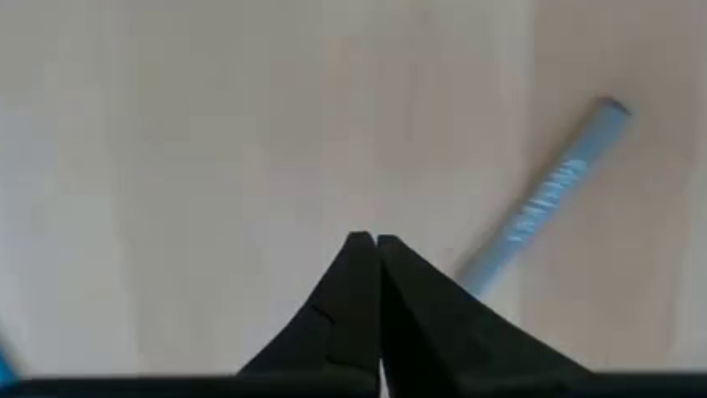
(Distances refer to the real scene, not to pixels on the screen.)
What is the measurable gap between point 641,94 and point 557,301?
2.94 inches

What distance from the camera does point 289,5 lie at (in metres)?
0.17

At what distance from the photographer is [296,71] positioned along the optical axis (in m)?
0.18

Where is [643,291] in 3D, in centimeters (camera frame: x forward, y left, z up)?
(18.9, -9.9, -3.1)

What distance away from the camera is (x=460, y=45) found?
0.17 m

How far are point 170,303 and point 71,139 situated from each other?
7.3 cm

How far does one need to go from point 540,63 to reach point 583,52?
0.01m

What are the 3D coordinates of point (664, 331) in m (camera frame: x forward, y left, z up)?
(0.192, -0.107, -0.045)

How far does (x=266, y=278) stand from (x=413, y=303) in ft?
0.43

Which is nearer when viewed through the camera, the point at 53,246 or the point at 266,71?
the point at 266,71

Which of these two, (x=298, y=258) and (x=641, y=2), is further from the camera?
(x=298, y=258)

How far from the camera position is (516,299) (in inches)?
7.64

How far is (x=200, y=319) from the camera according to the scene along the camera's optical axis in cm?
20.9

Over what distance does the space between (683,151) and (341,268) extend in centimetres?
13.9

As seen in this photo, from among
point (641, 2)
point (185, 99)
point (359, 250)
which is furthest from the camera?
point (185, 99)

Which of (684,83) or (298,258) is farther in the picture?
(298,258)

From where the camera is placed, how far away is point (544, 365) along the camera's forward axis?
6.2 centimetres

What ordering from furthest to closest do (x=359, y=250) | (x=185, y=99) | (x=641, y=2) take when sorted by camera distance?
1. (x=185, y=99)
2. (x=641, y=2)
3. (x=359, y=250)

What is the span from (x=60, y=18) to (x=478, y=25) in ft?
0.48

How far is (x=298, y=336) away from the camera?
66 millimetres

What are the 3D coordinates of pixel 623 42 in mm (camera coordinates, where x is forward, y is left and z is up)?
(166, -83, 48)

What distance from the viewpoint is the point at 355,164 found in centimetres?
18.5

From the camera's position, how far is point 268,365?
0.06 m
